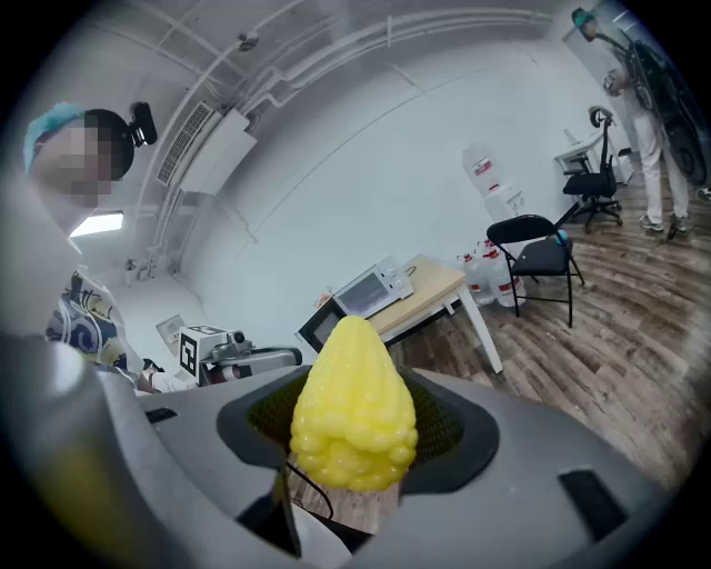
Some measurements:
Which lies at the greater depth: point <450, 281> or point <269, 201>?
Point <269, 201>

How far away does point <302, 135> sit from the point where this was shot? Answer in feet.
4.8 feet

Depth comparison between point <220, 249> and point <439, 202>: which is farther?
Point <220, 249>

Give me the direct distance from point <269, 201> to point <439, 202>. Answer in feet.
6.3 feet

the depth at point <281, 282>? Answer in feet.
7.0 feet

